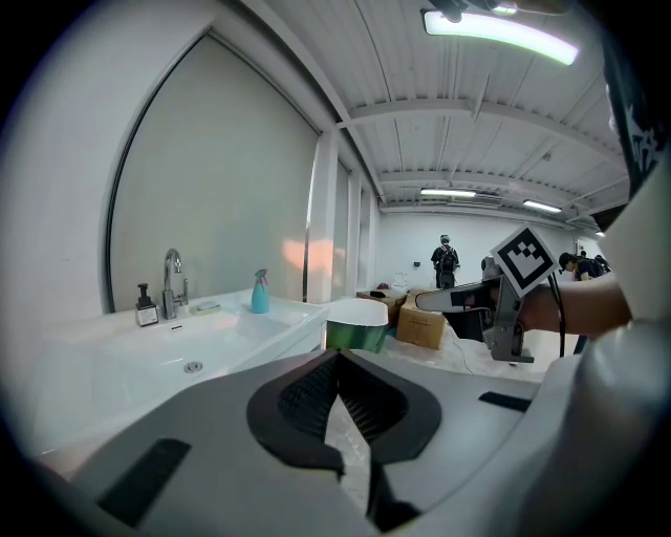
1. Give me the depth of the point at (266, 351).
36.7 centimeters
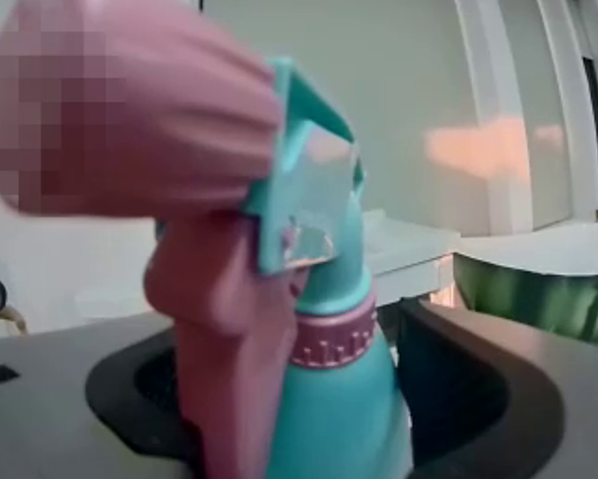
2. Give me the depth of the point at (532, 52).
141.8 centimeters
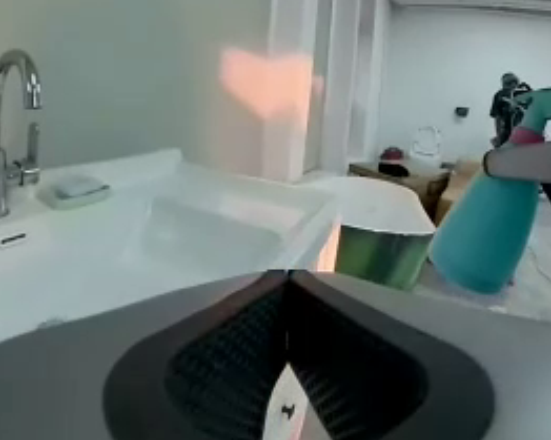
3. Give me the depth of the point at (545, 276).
188.6 centimeters
